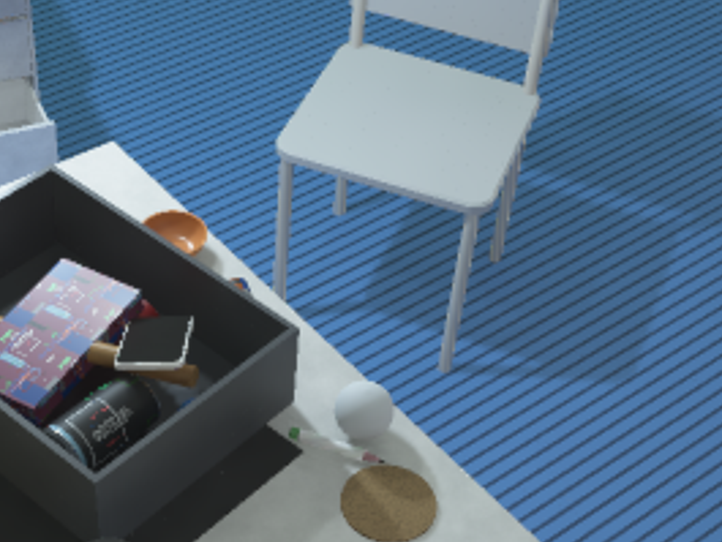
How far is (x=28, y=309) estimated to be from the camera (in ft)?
5.156

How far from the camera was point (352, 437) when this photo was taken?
5.111ft

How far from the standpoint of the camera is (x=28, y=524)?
1.450 metres

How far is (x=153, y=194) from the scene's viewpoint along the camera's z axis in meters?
1.863

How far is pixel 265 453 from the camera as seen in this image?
1550mm

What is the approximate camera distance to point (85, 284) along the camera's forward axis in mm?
1598
